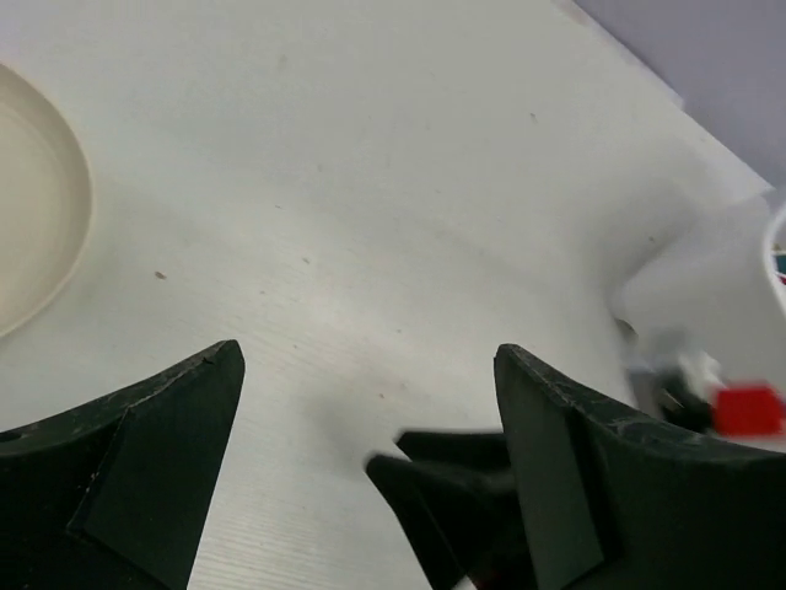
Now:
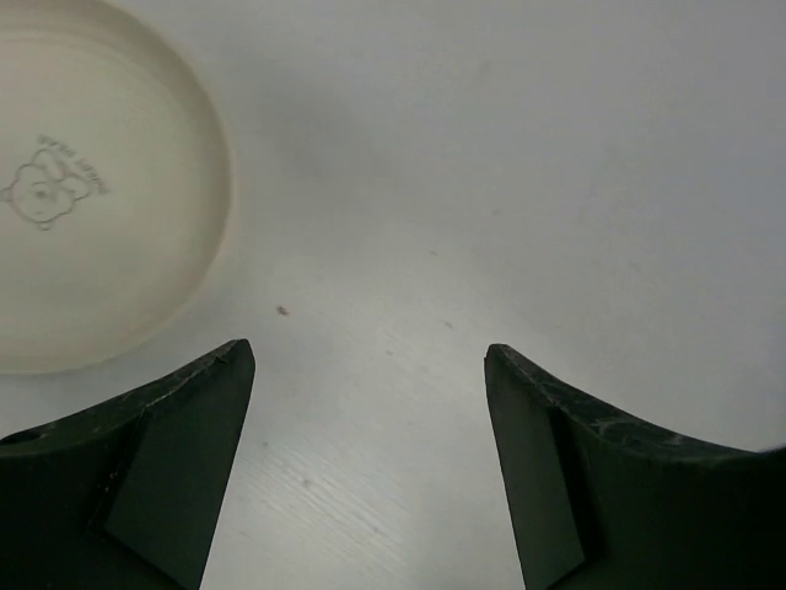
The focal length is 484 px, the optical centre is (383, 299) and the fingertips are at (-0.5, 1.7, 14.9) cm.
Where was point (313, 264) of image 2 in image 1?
[178, 231]
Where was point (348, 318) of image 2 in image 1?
[220, 271]
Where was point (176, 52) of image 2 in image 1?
out of view
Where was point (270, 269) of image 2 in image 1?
[140, 241]
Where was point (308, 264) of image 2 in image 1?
[174, 232]
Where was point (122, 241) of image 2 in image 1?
out of view
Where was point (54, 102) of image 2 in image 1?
out of view
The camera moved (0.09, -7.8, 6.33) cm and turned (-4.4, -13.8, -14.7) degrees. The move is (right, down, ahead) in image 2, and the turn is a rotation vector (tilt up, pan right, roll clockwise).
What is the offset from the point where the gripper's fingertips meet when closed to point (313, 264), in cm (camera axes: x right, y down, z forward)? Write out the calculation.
Match in image 1: (178, 231)
Lens distortion: small
Without the rotation = (178, 231) rotated by (4.4, 13.8, 14.7) degrees = (328, 165)
Shift in y = 165 − 264 = -99 px
Pixels from centre = 165 − 299 = -134 px
Depth = (focal length × move down − pixels from centre × move ahead) / shift = (484 × (-7.8) − (-134) × 6.33) / (-99) = (-3775.2 − (-848.22)) / (-99) = -2926.98 / (-99) = 29.6 cm
Right of the camera = (x − centre x) × depth / focal length = (313 − 383) × 29.6 / 484 = -4.3 cm
Down from the camera = (y − centre y) × depth / focal length = (264 − 299) × 29.6 / 484 = -2.1 cm
From the fingertips = (right, down, depth) − fingertips = (-4.3, -2.1, 29.6) − (-0.5, 1.7, 14.9) = (-3.8, -3.8, 14.7) cm
Would closing now pinch that exact spot? no
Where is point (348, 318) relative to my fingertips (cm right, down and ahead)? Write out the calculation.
Match in image 1: (220, 271)
Lens distortion: small
Without the rotation = (220, 271) rotated by (4.4, 13.8, 14.7) degrees = (357, 211)
Shift in y = 211 − 318 = -107 px
Pixels from centre = 211 − 299 = -88 px
Depth = (focal length × move down − pixels from centre × move ahead) / shift = (484 × (-7.8) − (-88) × 6.33) / (-107) = (-3775.2 − (-557.04)) / (-107) = -3218.16 / (-107) = 30.1 cm
Right of the camera = (x − centre x) × depth / focal length = (348 − 383) × 30.1 / 484 = -2.2 cm
Down from the camera = (y − centre y) × depth / focal length = (318 − 299) × 30.1 / 484 = 1.2 cm
From the fingertips = (right, down, depth) − fingertips = (-2.2, 1.2, 30.1) − (-0.5, 1.7, 14.9) = (-1.7, -0.5, 15.2) cm
Would closing now pinch that exact spot? no
